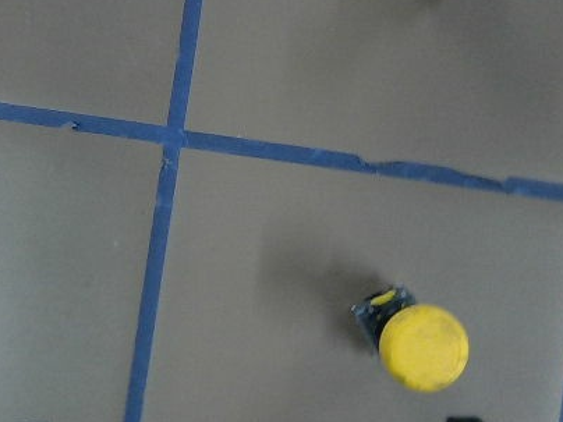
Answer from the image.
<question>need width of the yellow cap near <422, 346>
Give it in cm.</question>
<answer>3.9 centimeters</answer>
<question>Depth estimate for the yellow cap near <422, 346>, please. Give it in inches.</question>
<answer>11.4 inches</answer>
